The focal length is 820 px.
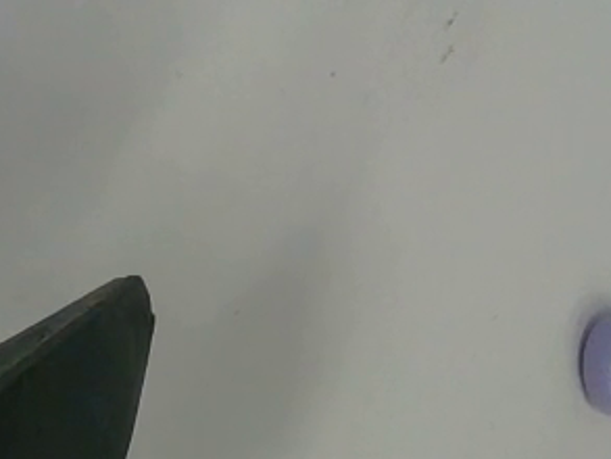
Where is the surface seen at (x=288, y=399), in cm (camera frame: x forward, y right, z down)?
(27.7, -0.5, 5.6)

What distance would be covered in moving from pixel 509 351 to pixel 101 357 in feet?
0.820

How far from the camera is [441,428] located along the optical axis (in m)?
0.319

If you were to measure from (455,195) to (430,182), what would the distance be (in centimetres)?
1.5

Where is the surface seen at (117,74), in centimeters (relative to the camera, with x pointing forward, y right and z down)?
(24.7, -5.5, -4.6)

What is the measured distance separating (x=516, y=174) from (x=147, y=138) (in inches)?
6.91

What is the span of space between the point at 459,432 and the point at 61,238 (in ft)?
0.576

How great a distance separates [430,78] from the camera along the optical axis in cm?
32.6

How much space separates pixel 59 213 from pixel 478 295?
0.176 meters

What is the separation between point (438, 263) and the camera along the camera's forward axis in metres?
0.323

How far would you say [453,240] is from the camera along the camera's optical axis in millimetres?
329

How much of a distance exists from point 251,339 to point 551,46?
21.3cm

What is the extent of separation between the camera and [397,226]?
311 mm

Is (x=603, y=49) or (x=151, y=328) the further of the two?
(x=603, y=49)

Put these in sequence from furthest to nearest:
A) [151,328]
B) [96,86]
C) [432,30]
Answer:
[432,30], [96,86], [151,328]

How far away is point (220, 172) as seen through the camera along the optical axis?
0.872 feet

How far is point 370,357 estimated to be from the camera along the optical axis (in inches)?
11.77

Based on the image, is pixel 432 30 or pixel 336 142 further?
pixel 432 30

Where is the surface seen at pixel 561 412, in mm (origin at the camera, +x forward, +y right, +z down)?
(365, 117, 83)

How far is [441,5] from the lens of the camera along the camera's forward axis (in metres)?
0.333

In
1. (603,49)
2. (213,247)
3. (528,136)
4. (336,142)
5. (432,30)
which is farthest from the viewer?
(603,49)

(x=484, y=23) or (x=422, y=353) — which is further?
(x=484, y=23)

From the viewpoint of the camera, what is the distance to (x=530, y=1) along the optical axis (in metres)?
0.370
